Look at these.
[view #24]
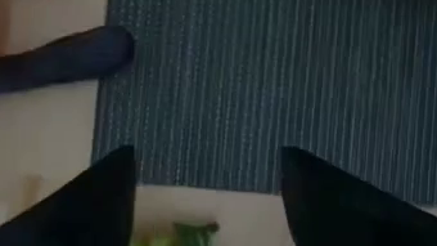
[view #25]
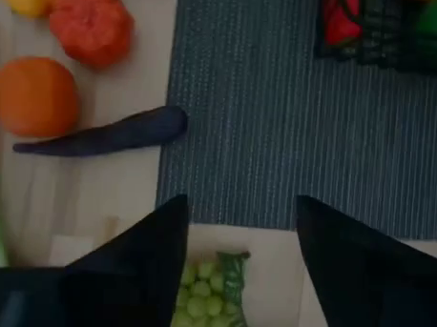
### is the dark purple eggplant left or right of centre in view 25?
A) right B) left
B

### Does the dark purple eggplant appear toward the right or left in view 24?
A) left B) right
A

